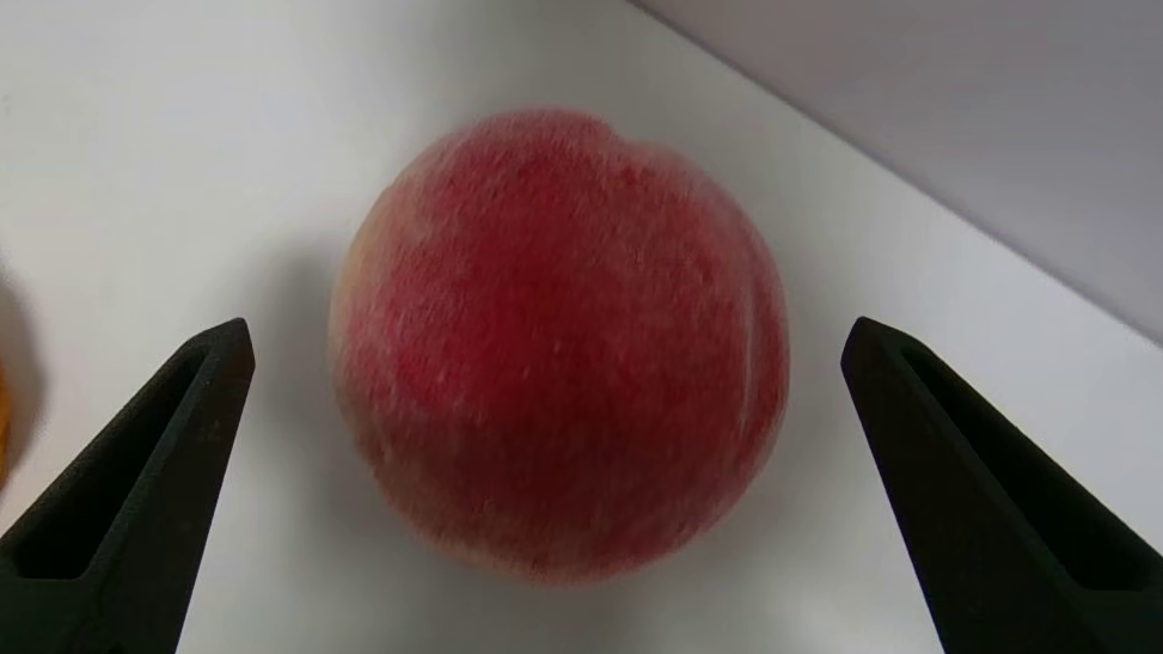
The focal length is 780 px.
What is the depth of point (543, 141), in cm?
9.8
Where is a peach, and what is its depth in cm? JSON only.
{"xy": [557, 341], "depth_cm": 9.4}
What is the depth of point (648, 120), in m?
0.191
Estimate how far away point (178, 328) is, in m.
0.182
